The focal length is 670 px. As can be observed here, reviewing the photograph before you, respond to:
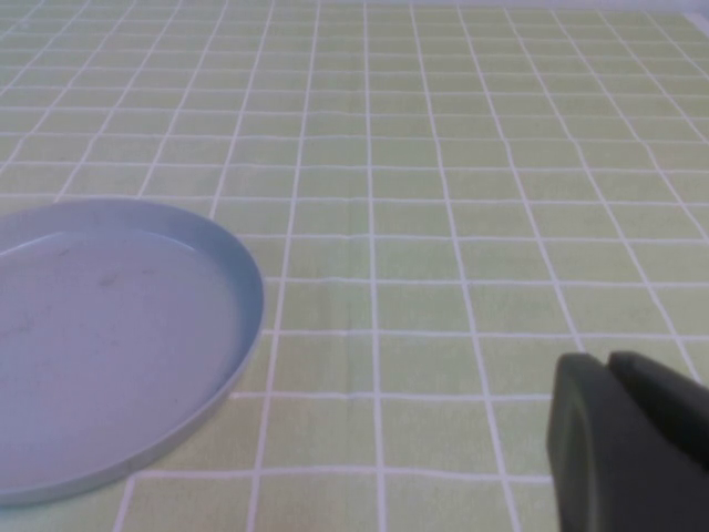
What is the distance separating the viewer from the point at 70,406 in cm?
30.1

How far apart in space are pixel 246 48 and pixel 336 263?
13.61 inches

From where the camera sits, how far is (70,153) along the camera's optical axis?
18.92 inches

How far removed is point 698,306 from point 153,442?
281mm

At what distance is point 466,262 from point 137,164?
0.241 m

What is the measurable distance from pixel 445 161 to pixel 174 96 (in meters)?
0.235

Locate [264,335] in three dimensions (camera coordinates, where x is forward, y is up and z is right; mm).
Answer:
(338, -28, -44)

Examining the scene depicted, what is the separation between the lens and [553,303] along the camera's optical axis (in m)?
0.359

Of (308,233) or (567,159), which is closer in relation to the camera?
(308,233)

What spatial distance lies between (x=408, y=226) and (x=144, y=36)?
402mm

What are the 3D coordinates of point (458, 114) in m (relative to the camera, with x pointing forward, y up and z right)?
(0.536, 0.132, 0.084)

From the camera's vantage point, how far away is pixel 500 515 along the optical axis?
26.1cm

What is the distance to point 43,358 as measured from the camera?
323 mm

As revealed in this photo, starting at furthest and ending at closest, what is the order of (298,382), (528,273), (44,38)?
(44,38), (528,273), (298,382)

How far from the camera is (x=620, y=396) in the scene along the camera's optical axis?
0.091m

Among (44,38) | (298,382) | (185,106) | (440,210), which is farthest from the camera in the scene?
(44,38)

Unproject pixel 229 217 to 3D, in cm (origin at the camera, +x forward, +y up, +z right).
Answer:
(41.9, 3.9, -7.6)

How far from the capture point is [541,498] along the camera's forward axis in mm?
267

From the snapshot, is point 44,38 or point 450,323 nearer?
point 450,323

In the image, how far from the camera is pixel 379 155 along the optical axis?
48.3 centimetres

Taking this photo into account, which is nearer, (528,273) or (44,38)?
(528,273)

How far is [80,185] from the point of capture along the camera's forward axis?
44.6 centimetres

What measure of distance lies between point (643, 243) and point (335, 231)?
0.602 feet
